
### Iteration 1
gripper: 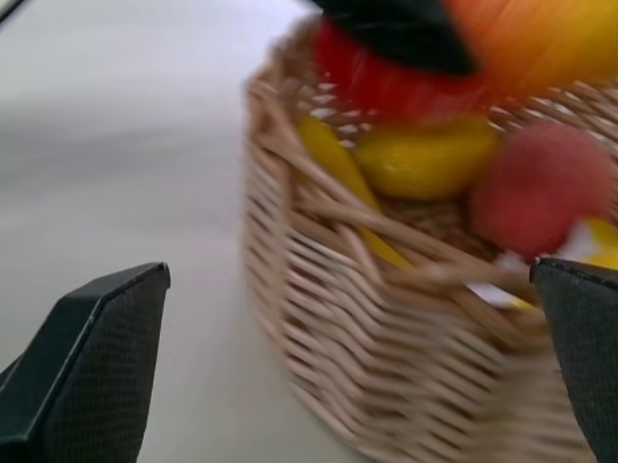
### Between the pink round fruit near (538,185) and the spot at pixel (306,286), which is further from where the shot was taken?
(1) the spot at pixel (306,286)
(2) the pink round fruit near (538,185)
2

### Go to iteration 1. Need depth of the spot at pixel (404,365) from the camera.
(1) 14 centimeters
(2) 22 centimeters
1


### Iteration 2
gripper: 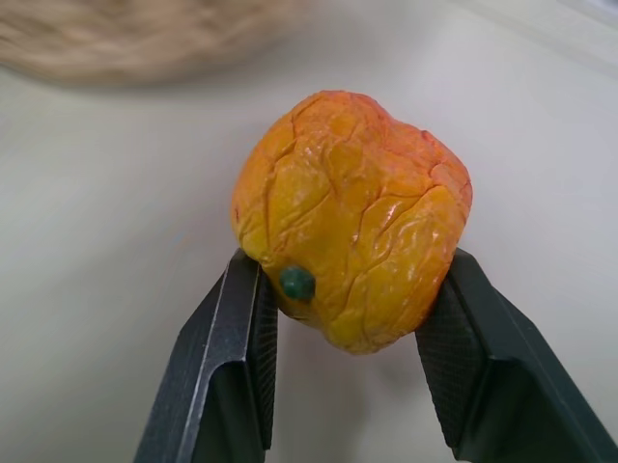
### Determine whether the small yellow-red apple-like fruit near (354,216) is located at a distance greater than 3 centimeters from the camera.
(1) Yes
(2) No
1

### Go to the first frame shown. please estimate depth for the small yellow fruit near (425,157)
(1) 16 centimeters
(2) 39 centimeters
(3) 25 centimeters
3

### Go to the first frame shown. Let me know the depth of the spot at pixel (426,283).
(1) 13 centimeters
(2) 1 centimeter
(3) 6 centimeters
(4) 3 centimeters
1

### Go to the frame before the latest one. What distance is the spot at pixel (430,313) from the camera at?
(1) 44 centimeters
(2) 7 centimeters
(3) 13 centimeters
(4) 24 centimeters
3

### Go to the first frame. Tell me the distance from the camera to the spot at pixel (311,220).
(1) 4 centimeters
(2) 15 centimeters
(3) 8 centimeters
2

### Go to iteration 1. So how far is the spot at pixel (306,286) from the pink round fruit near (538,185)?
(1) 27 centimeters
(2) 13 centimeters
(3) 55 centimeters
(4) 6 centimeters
2

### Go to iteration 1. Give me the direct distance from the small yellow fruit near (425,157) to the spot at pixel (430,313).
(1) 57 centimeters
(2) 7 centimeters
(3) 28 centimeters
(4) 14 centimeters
4

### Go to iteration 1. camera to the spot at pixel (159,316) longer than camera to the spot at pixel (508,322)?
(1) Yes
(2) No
2

